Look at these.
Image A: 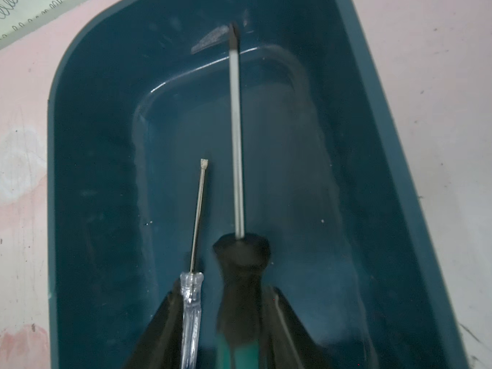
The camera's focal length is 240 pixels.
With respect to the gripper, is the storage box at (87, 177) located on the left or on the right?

left

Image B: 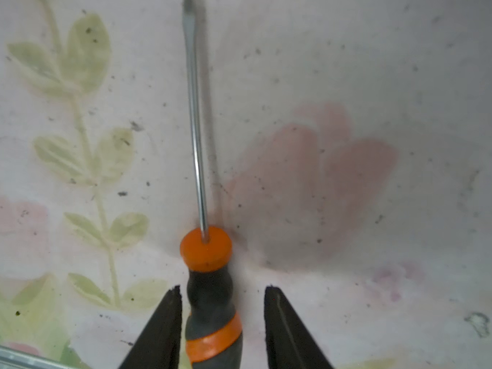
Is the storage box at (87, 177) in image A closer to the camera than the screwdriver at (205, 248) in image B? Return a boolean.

false

